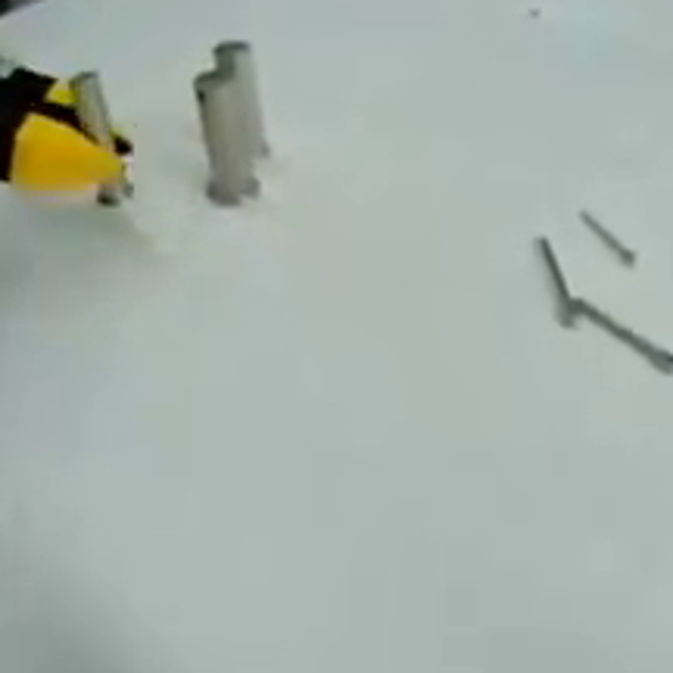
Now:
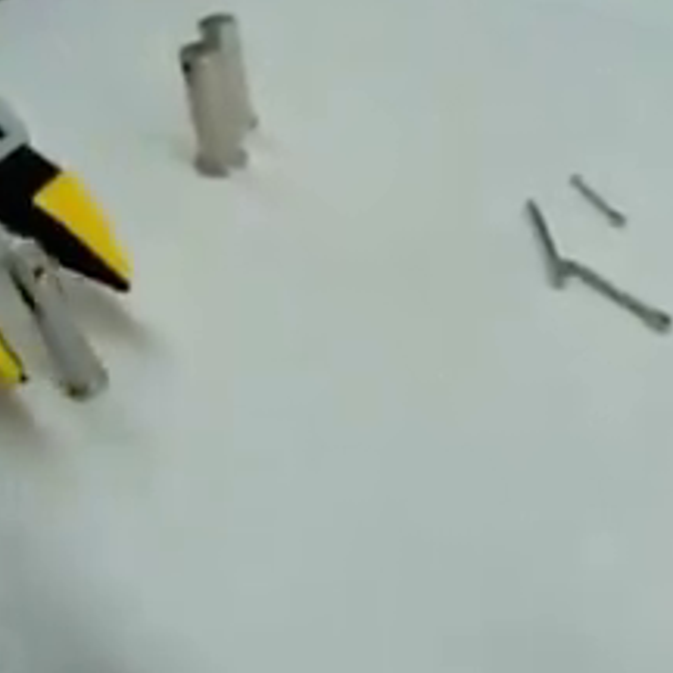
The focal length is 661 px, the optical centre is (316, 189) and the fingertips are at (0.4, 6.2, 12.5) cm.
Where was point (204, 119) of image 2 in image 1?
[216, 148]
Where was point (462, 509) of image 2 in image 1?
[467, 541]
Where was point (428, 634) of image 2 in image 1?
[431, 657]
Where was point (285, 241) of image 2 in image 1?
[295, 271]
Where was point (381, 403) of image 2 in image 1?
[388, 436]
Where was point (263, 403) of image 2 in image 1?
[270, 430]
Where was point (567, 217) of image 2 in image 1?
[578, 255]
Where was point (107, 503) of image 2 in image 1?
[108, 510]
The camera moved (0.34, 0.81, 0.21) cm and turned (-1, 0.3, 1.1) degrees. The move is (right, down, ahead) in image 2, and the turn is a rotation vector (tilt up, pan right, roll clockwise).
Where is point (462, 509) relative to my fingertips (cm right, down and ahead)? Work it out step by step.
In image 1: (467, 541)
Lens distortion: too large to triangulate
Estimated depth ≈ 17.4 cm
Right of the camera ≈ 4.3 cm
Down from the camera ≈ 9.3 cm
From the fingertips = (right, down, depth) - fingertips = (4.3, 9.3, 17.4) - (0.4, 6.2, 12.5) = (3.9, 3.1, 4.9) cm
Would closing now pinch that exact spot? no
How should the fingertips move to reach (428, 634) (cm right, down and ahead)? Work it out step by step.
In image 1: (431, 657)
Lens distortion: too large to triangulate
Estimated depth ≈ 14.4 cm
Right of the camera ≈ 2.9 cm
Down from the camera ≈ 11.7 cm
From the fingertips = (right, down, depth) - fingertips = (2.9, 11.7, 14.4) - (0.4, 6.2, 12.5) = (2.5, 5.5, 1.9) cm
Would closing now pinch that exact spot? no
